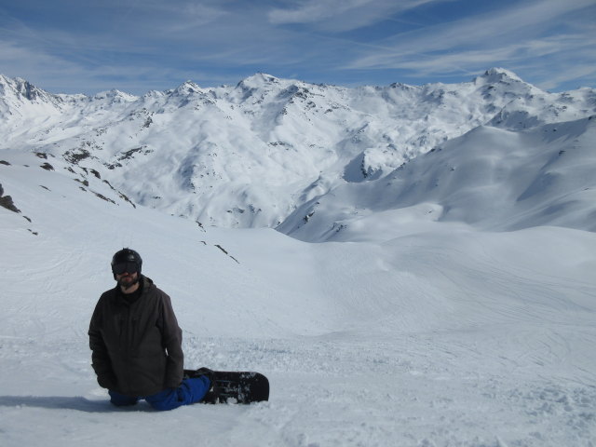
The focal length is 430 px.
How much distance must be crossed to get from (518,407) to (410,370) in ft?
11.1

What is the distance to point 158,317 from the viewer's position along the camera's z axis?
5090 mm

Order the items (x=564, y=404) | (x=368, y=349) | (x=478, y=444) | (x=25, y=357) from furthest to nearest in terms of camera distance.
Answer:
(x=368, y=349)
(x=25, y=357)
(x=564, y=404)
(x=478, y=444)

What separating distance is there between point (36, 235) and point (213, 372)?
52.4ft

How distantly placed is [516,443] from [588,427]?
1.42m

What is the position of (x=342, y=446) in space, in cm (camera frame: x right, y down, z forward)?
(49, 245, 471)

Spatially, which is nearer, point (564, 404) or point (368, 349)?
point (564, 404)

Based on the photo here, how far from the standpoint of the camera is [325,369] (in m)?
9.36

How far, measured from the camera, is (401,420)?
5.70 metres

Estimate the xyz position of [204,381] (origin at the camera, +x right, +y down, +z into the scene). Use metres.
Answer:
(-1.28, 2.15, 5.85)

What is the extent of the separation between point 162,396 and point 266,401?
1.43m

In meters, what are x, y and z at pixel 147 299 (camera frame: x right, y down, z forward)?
(-1.77, 0.90, 5.05)

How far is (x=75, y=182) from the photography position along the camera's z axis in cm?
3547

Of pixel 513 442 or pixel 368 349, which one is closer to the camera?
pixel 513 442

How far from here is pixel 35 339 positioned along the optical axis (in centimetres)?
1068

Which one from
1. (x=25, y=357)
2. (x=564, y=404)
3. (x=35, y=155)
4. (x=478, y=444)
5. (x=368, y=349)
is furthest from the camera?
(x=35, y=155)

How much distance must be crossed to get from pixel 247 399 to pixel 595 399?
18.3ft

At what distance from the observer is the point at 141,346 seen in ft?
16.8

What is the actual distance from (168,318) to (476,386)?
633cm

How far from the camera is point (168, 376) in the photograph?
5297 mm

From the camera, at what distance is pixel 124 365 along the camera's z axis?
516 cm

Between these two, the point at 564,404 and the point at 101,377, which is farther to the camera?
the point at 564,404

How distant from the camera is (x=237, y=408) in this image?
572 cm
